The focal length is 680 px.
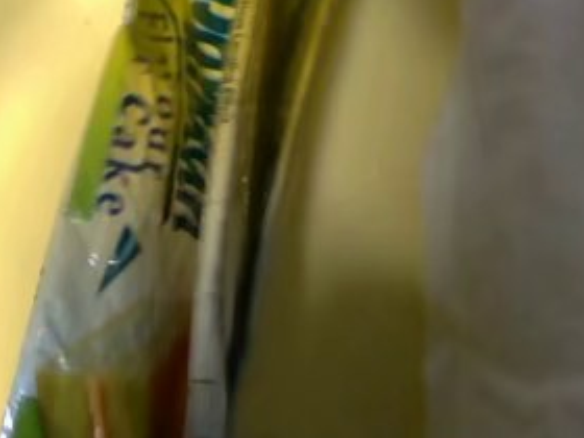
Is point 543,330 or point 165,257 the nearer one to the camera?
point 165,257

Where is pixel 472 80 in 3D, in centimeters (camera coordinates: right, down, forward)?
(2.8, -2.2, 11.3)

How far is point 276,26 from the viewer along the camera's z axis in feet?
0.326

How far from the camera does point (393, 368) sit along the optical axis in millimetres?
105

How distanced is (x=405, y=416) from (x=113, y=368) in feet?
0.152

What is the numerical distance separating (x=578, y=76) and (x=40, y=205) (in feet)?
0.280

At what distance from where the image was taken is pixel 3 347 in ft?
0.316

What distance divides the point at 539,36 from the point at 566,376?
53 mm

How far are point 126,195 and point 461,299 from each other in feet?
0.177

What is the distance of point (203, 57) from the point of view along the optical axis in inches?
3.62

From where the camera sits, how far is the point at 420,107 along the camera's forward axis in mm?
112

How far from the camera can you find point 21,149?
3.92 inches

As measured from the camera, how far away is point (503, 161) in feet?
0.364

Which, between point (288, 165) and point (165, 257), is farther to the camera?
point (288, 165)

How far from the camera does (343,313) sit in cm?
10.6

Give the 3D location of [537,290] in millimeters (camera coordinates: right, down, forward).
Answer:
(36, 11, 108)

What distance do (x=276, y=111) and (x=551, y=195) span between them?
44 millimetres

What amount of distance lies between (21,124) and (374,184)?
0.181ft

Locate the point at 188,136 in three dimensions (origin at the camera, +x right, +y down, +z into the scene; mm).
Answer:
(-14, -11, 90)

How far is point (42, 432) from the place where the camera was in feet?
0.262
